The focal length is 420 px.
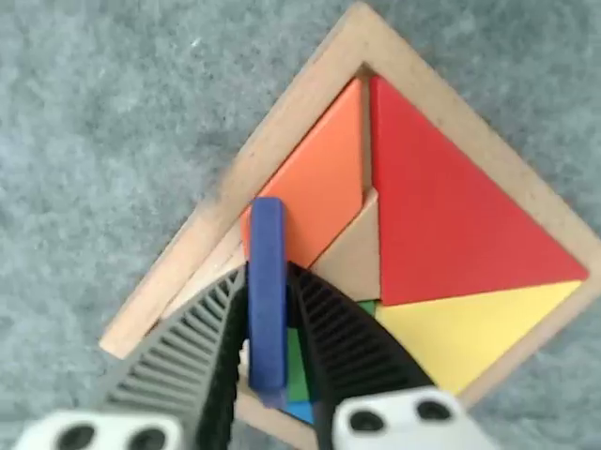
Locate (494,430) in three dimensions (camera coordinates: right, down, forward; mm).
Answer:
(82, 86, 178)

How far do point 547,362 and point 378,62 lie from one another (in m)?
0.14

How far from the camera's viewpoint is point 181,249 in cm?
12.5

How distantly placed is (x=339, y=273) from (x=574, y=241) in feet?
0.25

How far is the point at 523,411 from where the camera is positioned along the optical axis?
17.5 cm

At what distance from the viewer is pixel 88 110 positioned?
4.56 inches

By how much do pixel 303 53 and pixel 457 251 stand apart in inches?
2.97

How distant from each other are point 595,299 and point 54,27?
19.7 cm

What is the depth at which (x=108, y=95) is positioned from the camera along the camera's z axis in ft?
0.38

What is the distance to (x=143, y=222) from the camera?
5.08 inches

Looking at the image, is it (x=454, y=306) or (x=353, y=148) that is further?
(x=454, y=306)

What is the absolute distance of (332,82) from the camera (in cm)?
11.1

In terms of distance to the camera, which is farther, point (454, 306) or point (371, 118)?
point (454, 306)

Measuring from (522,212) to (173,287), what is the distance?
109 millimetres

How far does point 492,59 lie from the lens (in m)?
0.12

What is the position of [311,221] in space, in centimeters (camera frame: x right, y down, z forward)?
(0.4, -0.1, 12.3)

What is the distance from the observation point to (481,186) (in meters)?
0.13

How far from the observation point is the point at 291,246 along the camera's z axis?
12.5 cm

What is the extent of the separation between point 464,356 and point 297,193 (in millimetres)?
86

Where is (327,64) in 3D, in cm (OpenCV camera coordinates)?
(0.7, -4.2, 11.0)
